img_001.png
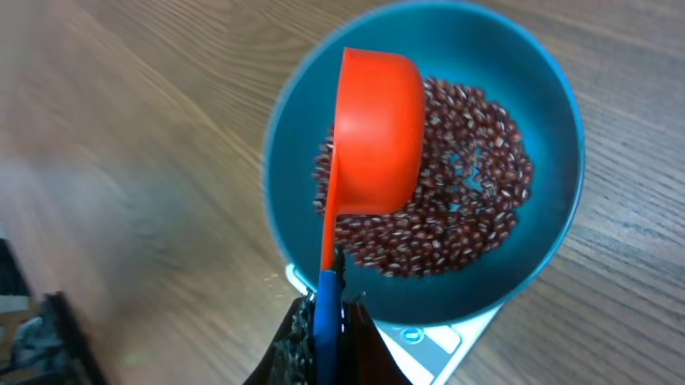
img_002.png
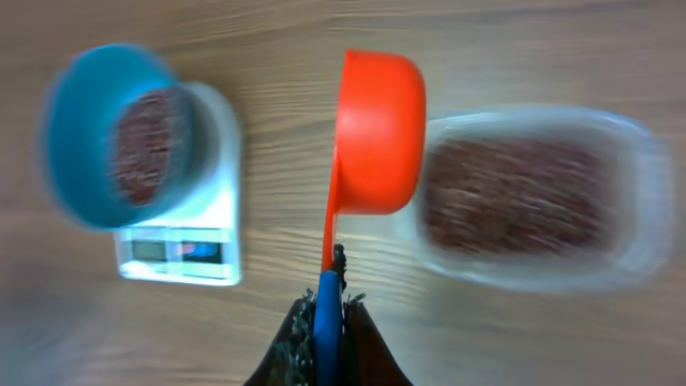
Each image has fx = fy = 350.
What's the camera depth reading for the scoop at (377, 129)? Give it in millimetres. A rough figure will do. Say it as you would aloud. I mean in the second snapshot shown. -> one hundred fourteen millimetres
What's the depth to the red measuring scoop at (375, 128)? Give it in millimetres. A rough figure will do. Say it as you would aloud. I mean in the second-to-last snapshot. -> one hundred thirteen millimetres
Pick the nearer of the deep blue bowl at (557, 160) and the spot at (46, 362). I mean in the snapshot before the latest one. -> the deep blue bowl at (557, 160)
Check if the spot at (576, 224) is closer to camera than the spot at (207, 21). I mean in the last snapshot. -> yes
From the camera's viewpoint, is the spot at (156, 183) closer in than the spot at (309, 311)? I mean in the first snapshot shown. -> no
